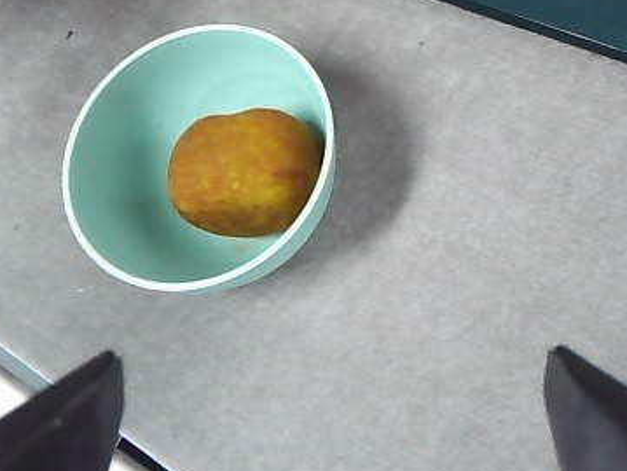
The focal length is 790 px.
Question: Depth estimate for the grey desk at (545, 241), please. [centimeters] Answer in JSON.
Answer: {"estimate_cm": 33.1}

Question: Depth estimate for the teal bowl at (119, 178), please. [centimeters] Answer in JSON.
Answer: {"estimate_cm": 36.0}

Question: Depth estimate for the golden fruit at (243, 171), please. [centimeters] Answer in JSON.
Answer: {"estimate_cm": 32.9}

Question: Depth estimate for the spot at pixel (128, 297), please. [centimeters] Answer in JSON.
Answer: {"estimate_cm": 38.0}

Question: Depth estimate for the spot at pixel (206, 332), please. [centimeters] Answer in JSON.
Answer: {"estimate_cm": 36.3}

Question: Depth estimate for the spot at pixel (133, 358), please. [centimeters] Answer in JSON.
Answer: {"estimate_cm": 36.9}

